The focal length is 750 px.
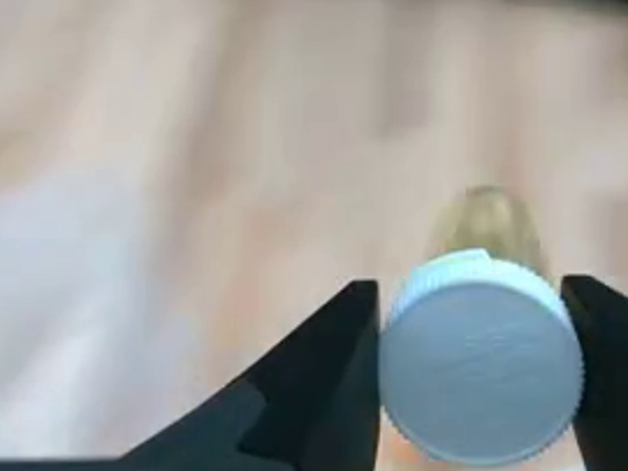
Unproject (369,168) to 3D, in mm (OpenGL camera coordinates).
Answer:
(39, 47, -515)

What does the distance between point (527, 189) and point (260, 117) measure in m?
0.196

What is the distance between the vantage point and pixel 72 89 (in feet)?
1.704

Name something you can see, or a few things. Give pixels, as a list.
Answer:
- orange-bodied medicine bottle (483, 254)

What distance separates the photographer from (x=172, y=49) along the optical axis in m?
0.552

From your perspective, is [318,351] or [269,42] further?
[269,42]

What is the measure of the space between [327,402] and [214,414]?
0.010 metres

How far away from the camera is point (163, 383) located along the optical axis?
16.29 inches

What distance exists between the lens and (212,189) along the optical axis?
489mm

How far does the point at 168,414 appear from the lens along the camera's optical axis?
1.331 feet

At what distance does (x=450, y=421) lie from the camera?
3.49 inches

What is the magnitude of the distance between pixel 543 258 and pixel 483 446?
0.424 meters

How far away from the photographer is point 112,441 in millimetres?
394

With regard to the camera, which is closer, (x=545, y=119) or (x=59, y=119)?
(x=59, y=119)

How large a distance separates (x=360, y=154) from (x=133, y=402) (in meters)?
0.222

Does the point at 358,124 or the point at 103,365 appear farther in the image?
the point at 358,124

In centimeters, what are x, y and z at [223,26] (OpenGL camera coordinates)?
(-6.8, 16.0, -57.4)

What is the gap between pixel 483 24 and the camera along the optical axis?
0.622m
